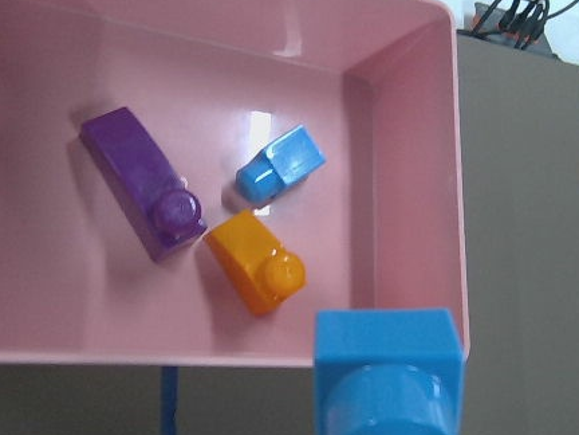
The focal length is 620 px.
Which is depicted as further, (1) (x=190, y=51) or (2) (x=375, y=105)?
(2) (x=375, y=105)

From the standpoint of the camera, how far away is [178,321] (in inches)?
16.02

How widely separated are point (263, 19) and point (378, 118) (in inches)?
4.69

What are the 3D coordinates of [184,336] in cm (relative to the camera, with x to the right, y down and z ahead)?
(-6.7, 7.7, 40.6)

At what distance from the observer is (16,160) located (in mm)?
398

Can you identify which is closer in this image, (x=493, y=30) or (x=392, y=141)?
(x=392, y=141)

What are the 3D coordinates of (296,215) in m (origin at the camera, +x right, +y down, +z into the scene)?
(0.006, -0.001, 0.456)

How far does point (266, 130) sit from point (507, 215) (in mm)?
224

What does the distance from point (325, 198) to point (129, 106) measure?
0.151 meters

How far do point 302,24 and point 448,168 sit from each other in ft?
0.477

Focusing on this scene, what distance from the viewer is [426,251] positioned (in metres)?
0.410

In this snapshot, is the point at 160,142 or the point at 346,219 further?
the point at 346,219

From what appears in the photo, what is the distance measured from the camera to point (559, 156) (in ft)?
1.863

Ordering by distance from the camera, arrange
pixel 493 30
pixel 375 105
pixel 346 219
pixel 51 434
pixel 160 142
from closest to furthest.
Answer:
pixel 51 434 < pixel 160 142 < pixel 346 219 < pixel 375 105 < pixel 493 30

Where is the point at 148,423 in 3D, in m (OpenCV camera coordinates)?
(-0.086, 0.126, 0.386)

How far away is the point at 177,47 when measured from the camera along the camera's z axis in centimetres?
45.5

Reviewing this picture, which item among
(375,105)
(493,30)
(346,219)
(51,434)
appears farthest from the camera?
(493,30)

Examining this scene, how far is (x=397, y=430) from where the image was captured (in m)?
0.113

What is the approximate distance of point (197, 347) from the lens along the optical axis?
407 mm

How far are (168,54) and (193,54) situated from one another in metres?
0.018

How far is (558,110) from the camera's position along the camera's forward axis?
0.582 metres

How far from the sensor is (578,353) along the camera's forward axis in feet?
1.700

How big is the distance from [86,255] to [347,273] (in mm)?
180
